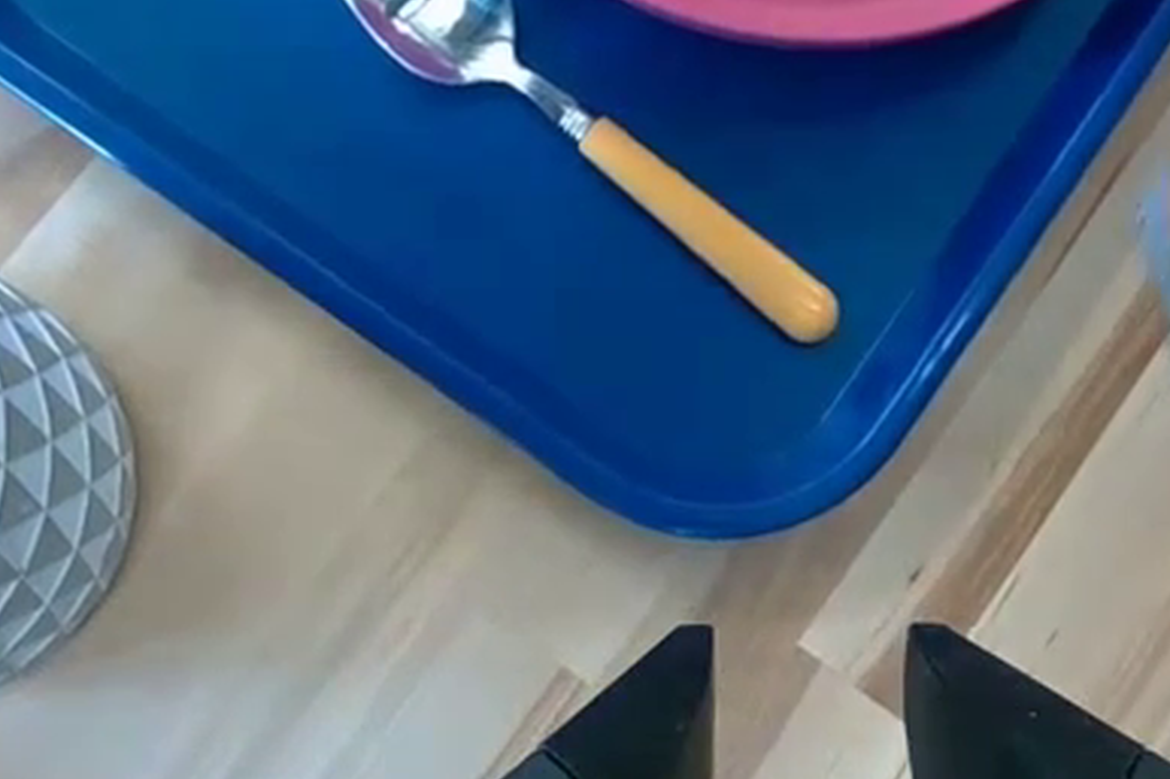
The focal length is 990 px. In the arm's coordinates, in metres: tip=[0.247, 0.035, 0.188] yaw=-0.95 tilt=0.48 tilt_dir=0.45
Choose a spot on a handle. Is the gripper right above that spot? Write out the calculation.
Handle: at (789, 295)
Going straight down, the gripper lands at: (710, 641)
Gap right in the picture ≈ 0.024 m
Gap up in the picture ≈ 0.108 m
Picture right, in the arm's axes = (cos(yaw), sin(yaw)) = (cos(-0.95), sin(-0.95)) = (0.582, -0.813)
Picture up, in the arm's axes = (-sin(yaw), cos(yaw)) = (0.813, 0.582)
Move = gap right * picture right + gap up * picture up = 0.024 * (0.582, -0.813) + 0.108 * (0.813, 0.582) = (0.102, 0.043) m
Goal = tip + move = (0.247, 0.035) + (0.102, 0.043) = (0.349, 0.078) m
Distance to move = sqrt(0.102^2 + 0.043^2) = 0.111 m
Lined up (within 0.02 m)? 0.111 >= 0.02, so no
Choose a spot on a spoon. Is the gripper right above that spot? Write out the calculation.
Spoon: at (398, 4)
Going straight down, the gripper lands at: (710, 641)
Gap right in the picture ≈ -0.097 m
Gap up in the picture ≈ 0.192 m
Picture right, in the arm's axes = (cos(yaw), sin(yaw)) = (cos(-0.95), sin(-0.95)) = (0.582, -0.813)
Picture up, in the arm's axes = (-sin(yaw), cos(yaw)) = (0.813, 0.582)
Move = gap right * picture right + gap up * picture up = -0.097 * (0.582, -0.813) + 0.192 * (0.813, 0.582) = (0.100, 0.191) m
Goal = tip + move = (0.247, 0.035) + (0.100, 0.191) = (0.347, 0.226) m
Distance to move = sqrt(0.100^2 + 0.191^2) = 0.216 m
Lined up (within 0.02 m)? 0.216 >= 0.02, so no
